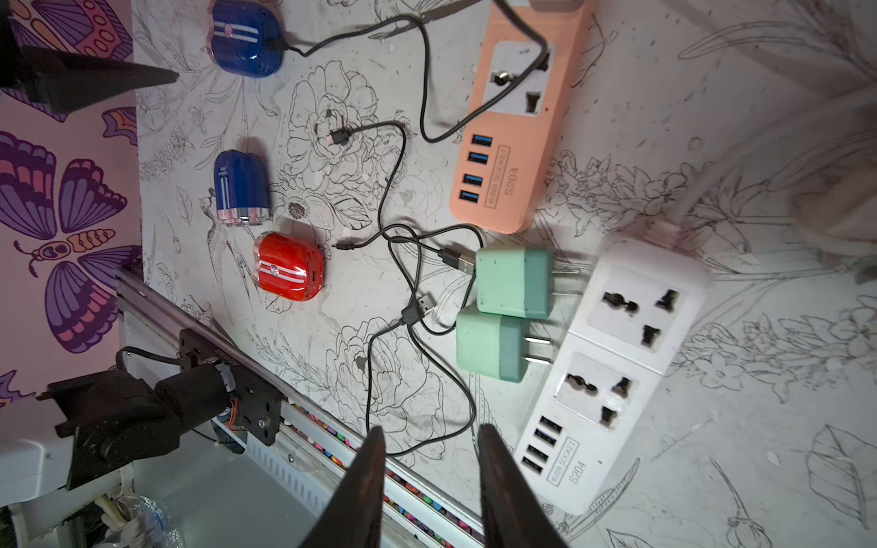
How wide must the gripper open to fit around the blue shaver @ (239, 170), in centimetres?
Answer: I'd put it at 4.8 cm.
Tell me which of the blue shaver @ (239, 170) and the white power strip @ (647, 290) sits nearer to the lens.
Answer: Looks like the white power strip.
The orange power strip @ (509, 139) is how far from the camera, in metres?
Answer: 0.176 m.
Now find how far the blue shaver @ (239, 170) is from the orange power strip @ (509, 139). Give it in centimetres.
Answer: ~26.2 cm
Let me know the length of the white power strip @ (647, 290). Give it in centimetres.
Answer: around 15.8 cm
